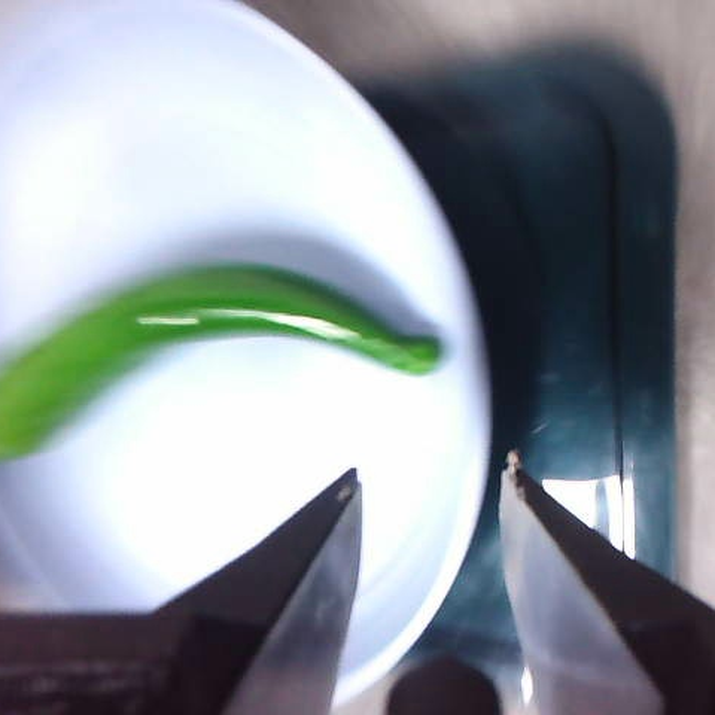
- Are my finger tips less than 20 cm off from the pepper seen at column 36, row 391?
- Yes.
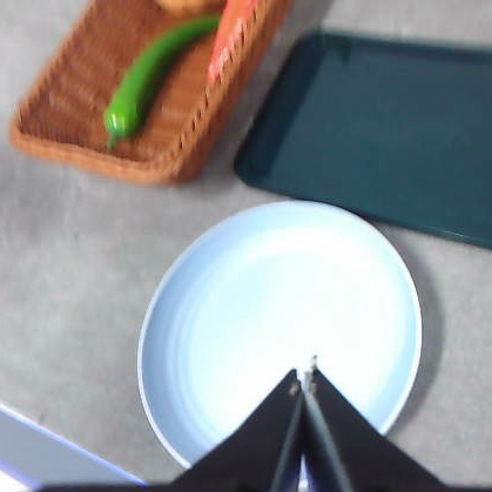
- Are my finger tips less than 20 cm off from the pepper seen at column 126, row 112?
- No.
